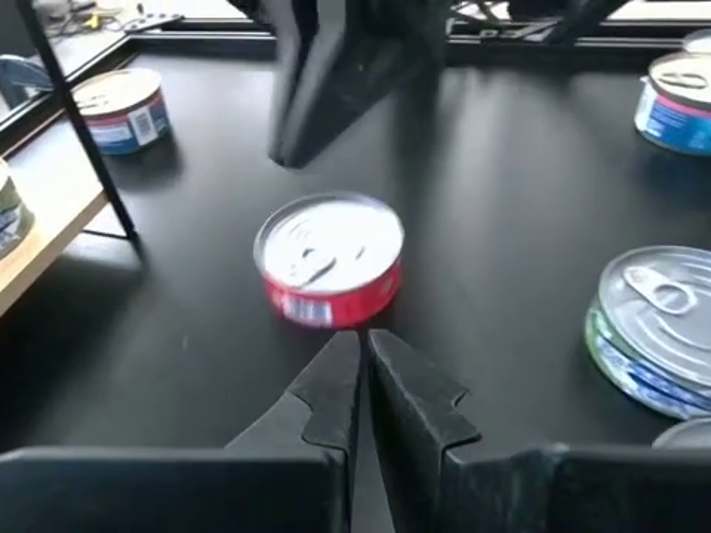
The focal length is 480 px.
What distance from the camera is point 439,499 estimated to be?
62mm

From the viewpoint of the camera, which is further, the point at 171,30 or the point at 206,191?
the point at 171,30

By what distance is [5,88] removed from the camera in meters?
0.509

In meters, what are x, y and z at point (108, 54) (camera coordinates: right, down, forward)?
(-0.302, -0.260, 0.566)

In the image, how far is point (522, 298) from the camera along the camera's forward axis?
283 mm

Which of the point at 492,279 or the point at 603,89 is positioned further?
the point at 603,89

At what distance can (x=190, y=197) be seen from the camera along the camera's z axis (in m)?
0.370

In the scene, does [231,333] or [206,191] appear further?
[206,191]

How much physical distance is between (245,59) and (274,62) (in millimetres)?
41

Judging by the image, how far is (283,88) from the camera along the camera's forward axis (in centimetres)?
20.3

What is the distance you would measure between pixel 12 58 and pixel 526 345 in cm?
57.9

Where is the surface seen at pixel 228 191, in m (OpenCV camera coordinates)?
(-0.100, -0.059, 0.374)

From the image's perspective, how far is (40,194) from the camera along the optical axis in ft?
1.009

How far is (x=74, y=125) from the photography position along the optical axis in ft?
0.916

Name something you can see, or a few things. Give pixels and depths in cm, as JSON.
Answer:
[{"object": "red-sided can", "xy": [331, 258], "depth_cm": 25.6}]

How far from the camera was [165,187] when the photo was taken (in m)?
0.383

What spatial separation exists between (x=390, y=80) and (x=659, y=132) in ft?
0.895

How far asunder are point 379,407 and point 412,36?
0.515 feet
